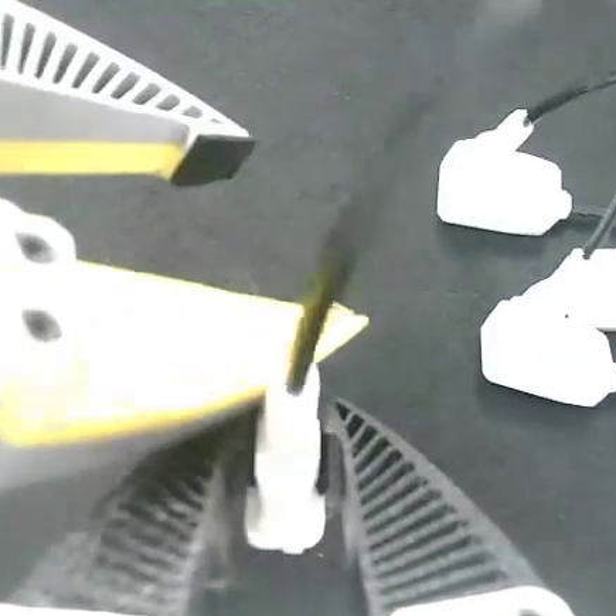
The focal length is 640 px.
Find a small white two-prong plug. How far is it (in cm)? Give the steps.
Pixel: (285, 487)
Edges: (254, 461), (321, 458)
Size in the image = √((321 - 254)² + (461 - 458)²) = 67 px
Actual size ≈ 1.2 cm
Depth = focal length · actual size / size in the image = 640 · 1.2 / 67 = 11.5 cm
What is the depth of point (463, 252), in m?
0.277
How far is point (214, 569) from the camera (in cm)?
9.3
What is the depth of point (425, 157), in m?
0.287
